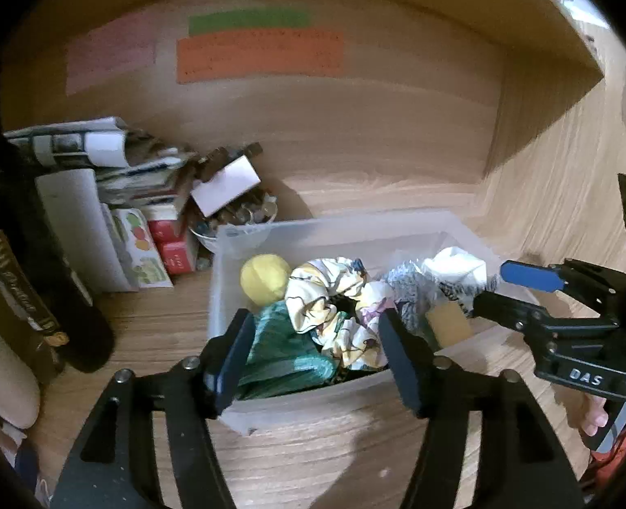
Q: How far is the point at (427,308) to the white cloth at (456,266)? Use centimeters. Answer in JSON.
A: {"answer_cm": 6}
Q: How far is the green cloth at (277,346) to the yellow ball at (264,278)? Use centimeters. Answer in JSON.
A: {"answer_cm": 10}
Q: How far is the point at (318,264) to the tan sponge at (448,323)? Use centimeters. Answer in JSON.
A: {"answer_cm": 10}
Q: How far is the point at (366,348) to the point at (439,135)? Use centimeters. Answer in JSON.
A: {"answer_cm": 37}
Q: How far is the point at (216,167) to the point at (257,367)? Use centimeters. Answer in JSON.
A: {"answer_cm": 20}
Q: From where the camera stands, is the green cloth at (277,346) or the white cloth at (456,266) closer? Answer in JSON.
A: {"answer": "green cloth"}
